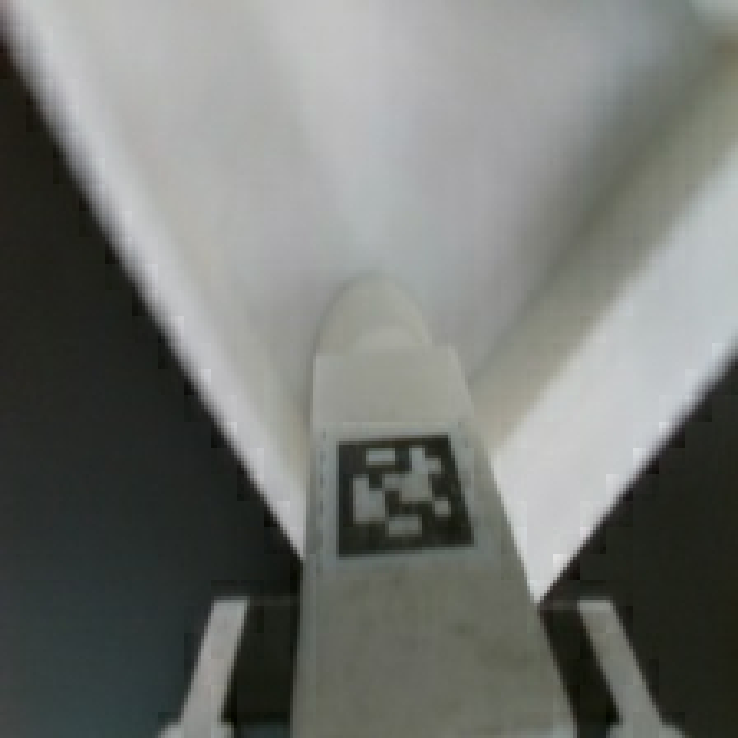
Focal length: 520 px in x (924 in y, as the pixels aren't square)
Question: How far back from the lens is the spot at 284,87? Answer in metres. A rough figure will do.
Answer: Around 0.13 metres

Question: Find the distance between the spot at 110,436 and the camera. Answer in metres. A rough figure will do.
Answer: Around 0.14 metres

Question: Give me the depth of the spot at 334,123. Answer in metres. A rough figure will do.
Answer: Around 0.13 metres

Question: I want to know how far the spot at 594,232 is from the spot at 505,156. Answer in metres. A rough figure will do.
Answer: Around 0.03 metres

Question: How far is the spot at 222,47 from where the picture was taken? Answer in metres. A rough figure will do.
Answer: Around 0.12 metres

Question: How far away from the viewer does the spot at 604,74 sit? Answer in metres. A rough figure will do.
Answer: Around 0.14 metres

